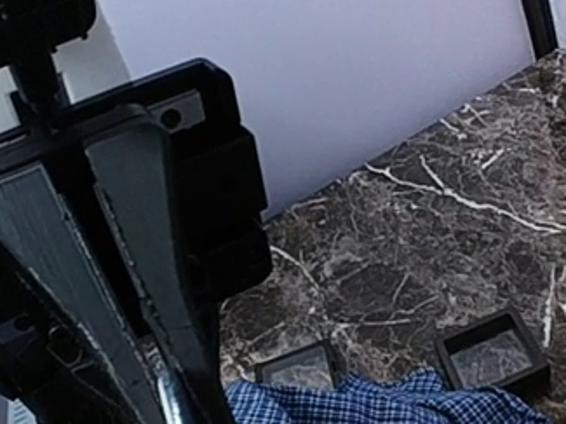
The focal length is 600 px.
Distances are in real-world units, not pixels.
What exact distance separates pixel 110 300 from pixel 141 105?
0.053m

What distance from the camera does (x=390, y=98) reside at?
29.67 inches

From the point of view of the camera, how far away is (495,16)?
0.763 metres

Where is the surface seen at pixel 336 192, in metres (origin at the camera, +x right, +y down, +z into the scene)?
(0.064, -0.022, 0.704)

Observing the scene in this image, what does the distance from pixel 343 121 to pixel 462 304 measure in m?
0.329

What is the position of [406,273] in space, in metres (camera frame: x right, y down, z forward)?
(0.115, 0.056, 0.545)

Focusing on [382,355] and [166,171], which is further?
[382,355]

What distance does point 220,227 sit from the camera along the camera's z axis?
0.552ft

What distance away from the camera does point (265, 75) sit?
688 millimetres

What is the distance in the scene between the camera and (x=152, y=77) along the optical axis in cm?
15.7

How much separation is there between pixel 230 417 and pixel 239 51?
1.997 ft

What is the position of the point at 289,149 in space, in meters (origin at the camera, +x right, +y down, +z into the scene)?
(0.009, -0.077, 0.733)

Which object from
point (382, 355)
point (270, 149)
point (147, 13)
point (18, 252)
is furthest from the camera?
point (270, 149)

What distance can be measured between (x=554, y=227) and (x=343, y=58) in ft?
1.096

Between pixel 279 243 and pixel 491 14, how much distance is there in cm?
43.4

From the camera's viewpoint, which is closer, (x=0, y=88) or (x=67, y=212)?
(x=67, y=212)

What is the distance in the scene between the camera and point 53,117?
5.75 inches

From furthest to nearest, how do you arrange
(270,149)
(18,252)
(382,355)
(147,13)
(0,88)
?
(270,149)
(147,13)
(382,355)
(0,88)
(18,252)

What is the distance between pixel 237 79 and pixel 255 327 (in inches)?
11.34

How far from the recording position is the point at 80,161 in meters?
0.132

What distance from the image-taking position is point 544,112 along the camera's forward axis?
26.15 inches

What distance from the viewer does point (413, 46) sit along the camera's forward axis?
0.737 metres

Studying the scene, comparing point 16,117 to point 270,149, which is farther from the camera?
point 270,149
